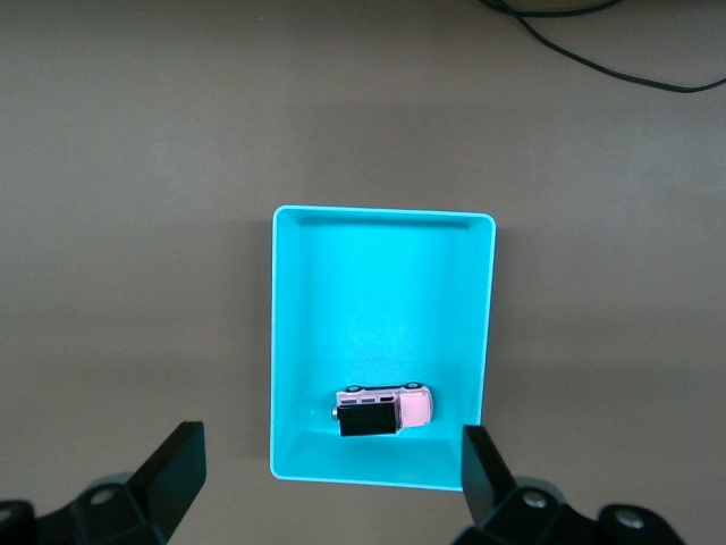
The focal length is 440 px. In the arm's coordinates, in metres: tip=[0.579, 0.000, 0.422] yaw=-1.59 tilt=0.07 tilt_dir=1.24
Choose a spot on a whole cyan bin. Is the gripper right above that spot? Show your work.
Whole cyan bin: pixel (381, 292)
Going straight down, the gripper lands at: (375, 289)
Error right in the image ≈ 0.008 m
Error up in the image ≈ -0.004 m
Image right, in the arm's axes = (cos(yaw), sin(yaw)) = (cos(-1.59), sin(-1.59)) = (-0.019, -1.000)
Image up, in the arm's axes = (-sin(yaw), cos(yaw)) = (1.000, -0.019)
Move = error right × image right + error up × image up = 0.008 × (-0.019, -1.000) + (-0.004) × (1.000, -0.019) = (-0.004, -0.008) m
Goal = tip + move = (0.579, 0.000) + (-0.004, -0.008) = (0.575, -0.008) m
Distance to move = √((-0.004)² + (-0.008)²) = 0.009 m
Lined up (within 0.02 m)? 0.009 < 0.02, so yes
